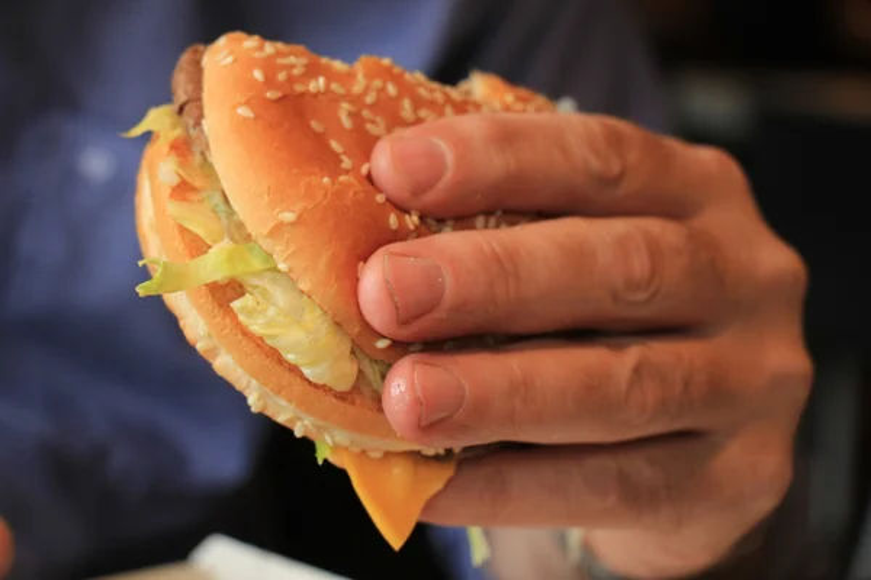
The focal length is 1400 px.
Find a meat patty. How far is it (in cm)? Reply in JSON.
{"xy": [190, 96], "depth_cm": 26.9}
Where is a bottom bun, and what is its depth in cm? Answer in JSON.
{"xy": [247, 348], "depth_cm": 25.7}
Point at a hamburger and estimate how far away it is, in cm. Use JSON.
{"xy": [299, 241], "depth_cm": 25.1}
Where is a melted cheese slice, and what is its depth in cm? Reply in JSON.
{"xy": [394, 487], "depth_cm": 26.9}
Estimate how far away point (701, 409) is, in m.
0.291
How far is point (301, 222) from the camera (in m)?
0.251
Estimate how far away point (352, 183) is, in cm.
25.8
